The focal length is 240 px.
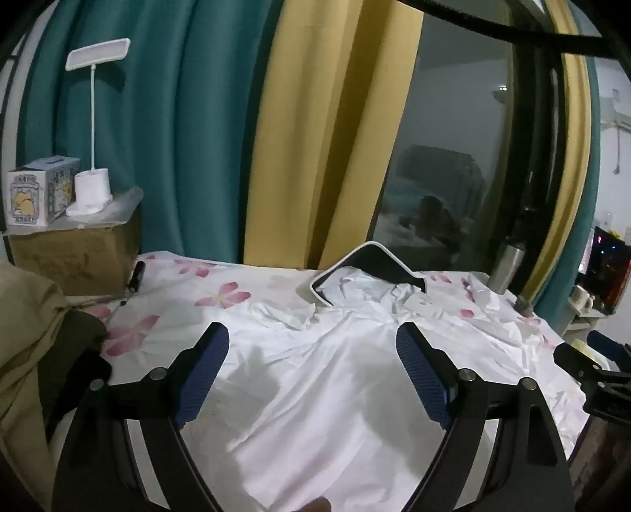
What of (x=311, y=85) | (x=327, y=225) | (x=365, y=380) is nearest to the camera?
(x=365, y=380)

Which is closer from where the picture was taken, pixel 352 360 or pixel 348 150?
pixel 352 360

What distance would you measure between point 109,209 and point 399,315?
1.836 ft

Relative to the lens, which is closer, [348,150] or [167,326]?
[167,326]

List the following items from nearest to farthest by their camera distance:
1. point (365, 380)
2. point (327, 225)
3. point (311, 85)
1. point (365, 380)
2. point (311, 85)
3. point (327, 225)

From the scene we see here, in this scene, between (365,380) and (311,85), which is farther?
(311,85)

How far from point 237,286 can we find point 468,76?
112.9cm

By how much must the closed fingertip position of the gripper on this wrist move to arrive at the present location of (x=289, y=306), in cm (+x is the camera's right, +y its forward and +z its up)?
(-3.9, 28.6, -4.8)

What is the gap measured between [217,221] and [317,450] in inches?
16.32

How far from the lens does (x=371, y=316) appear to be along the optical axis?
398mm

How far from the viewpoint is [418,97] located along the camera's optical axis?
0.65 metres

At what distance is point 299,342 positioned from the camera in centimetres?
31.8

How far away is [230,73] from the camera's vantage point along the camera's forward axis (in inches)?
12.58

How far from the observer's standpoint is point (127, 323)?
0.904 ft

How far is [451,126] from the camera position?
2.398ft

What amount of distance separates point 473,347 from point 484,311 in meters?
0.18

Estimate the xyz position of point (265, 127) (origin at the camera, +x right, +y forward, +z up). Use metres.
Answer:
(-0.079, 0.363, 0.222)

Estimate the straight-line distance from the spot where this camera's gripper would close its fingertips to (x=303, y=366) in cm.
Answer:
18.3

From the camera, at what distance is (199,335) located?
0.969ft

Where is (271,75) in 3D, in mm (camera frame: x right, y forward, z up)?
(-67, 317, 303)

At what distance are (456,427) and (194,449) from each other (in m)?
0.23

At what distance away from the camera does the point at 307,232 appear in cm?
47.6

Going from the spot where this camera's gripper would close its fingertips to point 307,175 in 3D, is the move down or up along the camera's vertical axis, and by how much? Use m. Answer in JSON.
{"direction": "up", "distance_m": 0.180}

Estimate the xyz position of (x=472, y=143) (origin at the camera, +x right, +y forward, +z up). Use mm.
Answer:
(683, 790, 491)

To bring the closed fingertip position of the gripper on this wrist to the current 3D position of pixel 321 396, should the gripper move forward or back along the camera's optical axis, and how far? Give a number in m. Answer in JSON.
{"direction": "forward", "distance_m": 0.115}

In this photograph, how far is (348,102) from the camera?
0.37 m

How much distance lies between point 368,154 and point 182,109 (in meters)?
0.34
